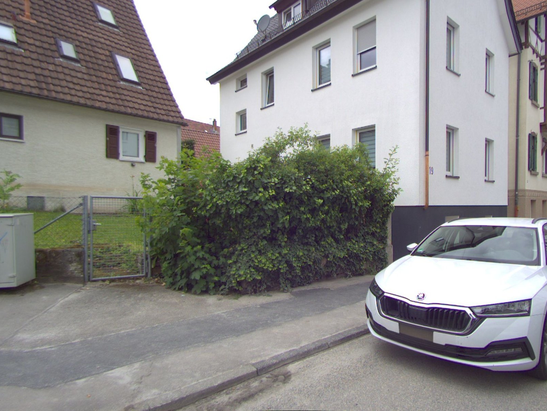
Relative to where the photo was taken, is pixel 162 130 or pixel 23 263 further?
pixel 162 130

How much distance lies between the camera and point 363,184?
24.8 ft

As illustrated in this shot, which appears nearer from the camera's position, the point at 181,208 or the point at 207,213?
the point at 207,213

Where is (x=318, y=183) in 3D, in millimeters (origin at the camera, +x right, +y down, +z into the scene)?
(897, -417, 6553)

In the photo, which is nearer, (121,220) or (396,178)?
(396,178)

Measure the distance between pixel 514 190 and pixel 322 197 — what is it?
13.4 m

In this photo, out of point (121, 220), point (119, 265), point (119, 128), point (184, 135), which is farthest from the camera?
point (184, 135)

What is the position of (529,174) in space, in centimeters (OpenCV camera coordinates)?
(1251, -146, 1563)

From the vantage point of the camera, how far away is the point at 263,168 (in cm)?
589

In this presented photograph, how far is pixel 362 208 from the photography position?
7288 mm

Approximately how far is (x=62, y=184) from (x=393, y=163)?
10.3m

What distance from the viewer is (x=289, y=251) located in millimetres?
6176

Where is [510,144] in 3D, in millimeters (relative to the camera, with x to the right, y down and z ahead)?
(11198, -2783, 15219)

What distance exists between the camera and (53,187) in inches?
436

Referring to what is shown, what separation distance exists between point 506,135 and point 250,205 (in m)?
15.4

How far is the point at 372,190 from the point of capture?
757 centimetres

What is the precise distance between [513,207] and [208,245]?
1526 cm

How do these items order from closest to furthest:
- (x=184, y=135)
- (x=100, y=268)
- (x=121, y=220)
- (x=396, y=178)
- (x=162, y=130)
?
(x=100, y=268)
(x=396, y=178)
(x=121, y=220)
(x=162, y=130)
(x=184, y=135)

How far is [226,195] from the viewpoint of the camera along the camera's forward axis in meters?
5.59

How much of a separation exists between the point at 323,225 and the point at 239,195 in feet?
6.64

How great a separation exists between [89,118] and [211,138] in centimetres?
1949

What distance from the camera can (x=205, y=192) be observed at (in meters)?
5.89

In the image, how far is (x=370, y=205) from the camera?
7.79m
